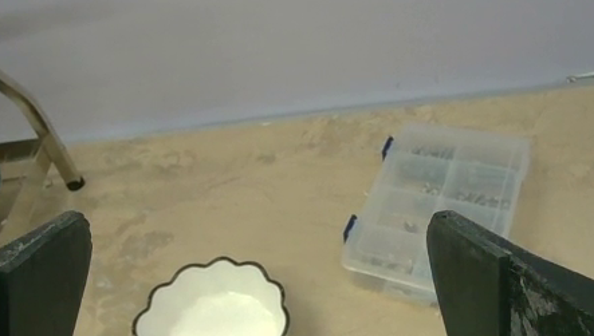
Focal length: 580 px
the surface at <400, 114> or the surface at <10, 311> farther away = surface at <400, 114>
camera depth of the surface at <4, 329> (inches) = 3.9
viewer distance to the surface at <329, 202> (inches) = 25.4
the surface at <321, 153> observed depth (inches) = 27.8
